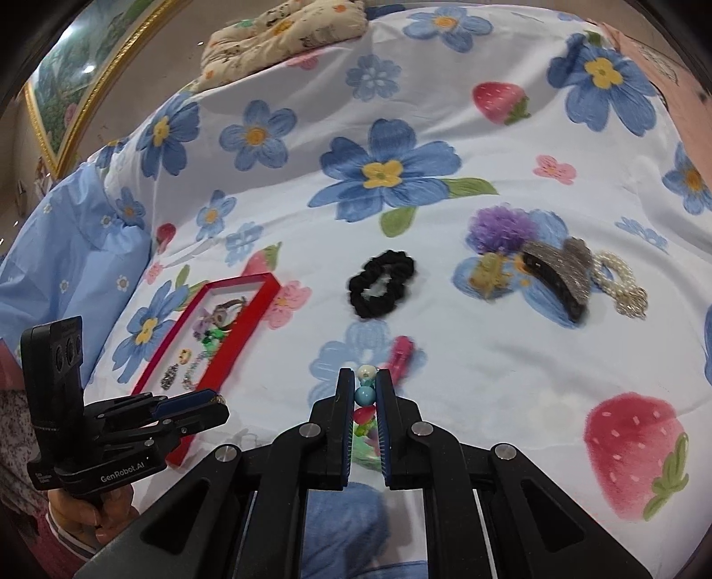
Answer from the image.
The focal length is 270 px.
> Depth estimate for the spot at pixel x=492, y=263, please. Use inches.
9.0 in, roughly.
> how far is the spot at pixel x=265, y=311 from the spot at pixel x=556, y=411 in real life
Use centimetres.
That's roughly 34.9 cm.
